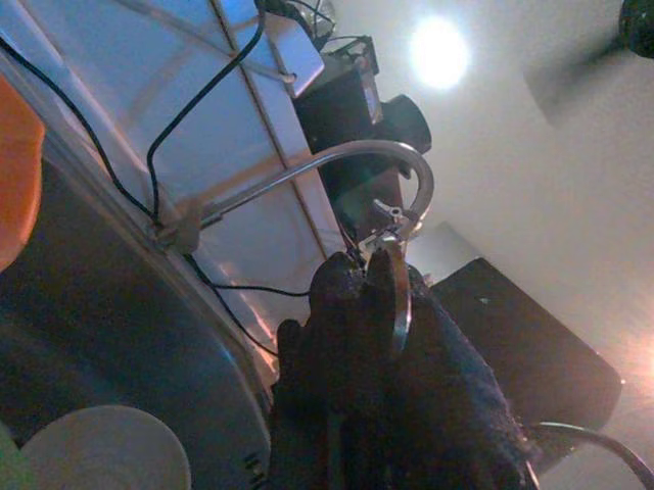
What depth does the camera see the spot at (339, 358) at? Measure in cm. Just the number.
6.5

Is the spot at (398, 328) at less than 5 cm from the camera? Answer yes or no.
No

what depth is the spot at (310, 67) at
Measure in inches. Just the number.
18.1

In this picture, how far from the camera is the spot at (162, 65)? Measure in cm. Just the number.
44.4

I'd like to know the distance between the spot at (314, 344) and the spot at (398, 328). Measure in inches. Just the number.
0.6

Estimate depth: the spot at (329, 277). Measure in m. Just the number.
0.083

